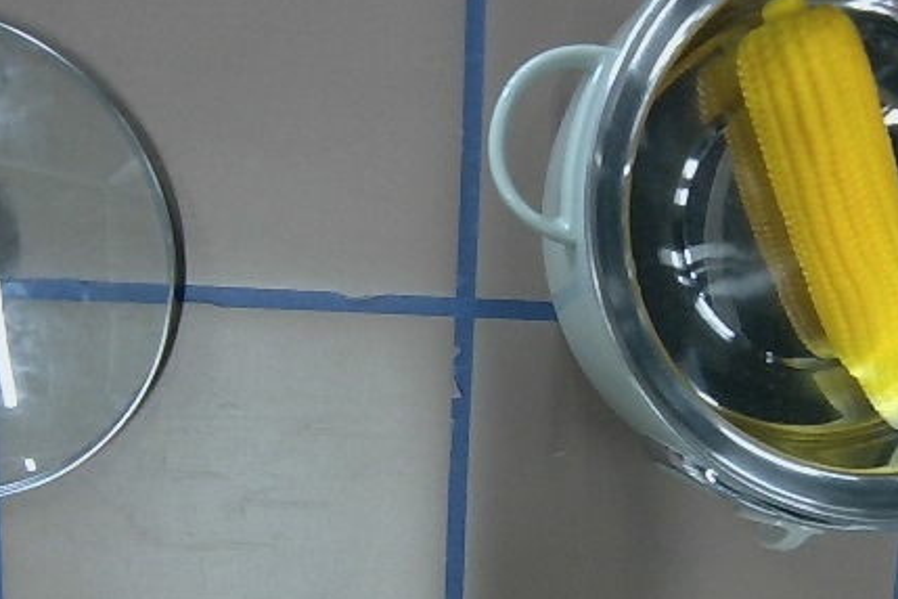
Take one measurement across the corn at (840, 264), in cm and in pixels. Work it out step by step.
True size: about 17.5 cm
Opposite edges: (774, 1), (877, 411)
Size in the image = sqrt((877 - 774)^2 + (411 - 1)^2) = 423 px
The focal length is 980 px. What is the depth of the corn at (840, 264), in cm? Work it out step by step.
Depth = focal length * true size / size in the image = 980 * 17.5 / 423 = 40.5 cm
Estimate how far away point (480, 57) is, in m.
0.474
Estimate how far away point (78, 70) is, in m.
0.467
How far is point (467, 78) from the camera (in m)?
0.475
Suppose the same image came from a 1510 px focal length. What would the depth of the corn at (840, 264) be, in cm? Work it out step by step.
Depth = focal length * true size / size in the image = 1510 * 17.5 / 423 = 62.5 cm
